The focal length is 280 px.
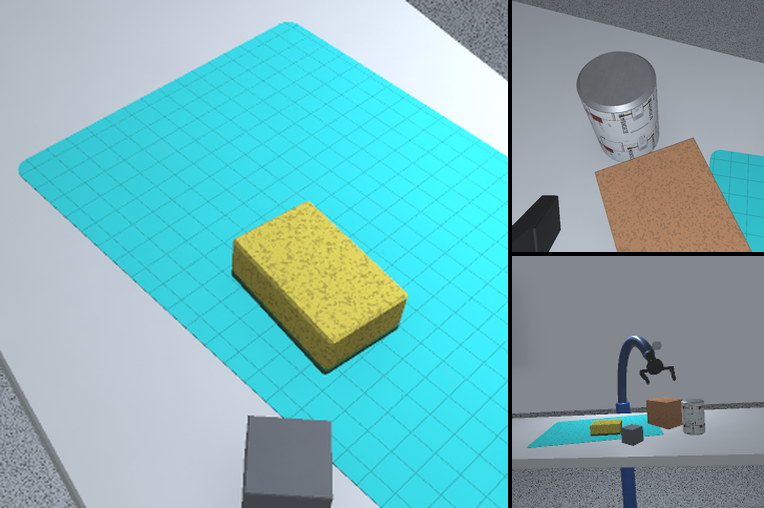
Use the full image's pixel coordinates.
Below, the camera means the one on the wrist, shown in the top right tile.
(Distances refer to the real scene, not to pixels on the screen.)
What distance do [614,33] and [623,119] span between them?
0.25m

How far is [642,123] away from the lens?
0.27 m

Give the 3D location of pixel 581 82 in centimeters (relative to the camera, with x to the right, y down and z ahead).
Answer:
(-5.1, -4.0, 26.3)

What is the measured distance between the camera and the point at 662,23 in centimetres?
168.0

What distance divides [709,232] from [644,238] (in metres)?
0.05

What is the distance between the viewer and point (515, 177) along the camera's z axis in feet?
1.12

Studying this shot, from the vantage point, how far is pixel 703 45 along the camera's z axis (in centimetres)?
155.6

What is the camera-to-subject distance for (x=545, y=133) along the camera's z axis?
36.9 cm

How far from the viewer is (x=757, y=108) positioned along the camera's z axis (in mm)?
360

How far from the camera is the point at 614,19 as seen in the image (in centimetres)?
173.1

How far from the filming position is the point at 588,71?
0.27 m

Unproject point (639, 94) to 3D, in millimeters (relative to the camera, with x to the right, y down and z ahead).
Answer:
(1, -28, 250)

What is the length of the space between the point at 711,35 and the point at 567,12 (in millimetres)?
893

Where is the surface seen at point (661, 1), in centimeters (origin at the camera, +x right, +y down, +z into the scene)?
(14.9, -78.0, 178.9)

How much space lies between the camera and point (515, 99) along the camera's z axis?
40.4cm

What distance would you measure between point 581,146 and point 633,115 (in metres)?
0.12
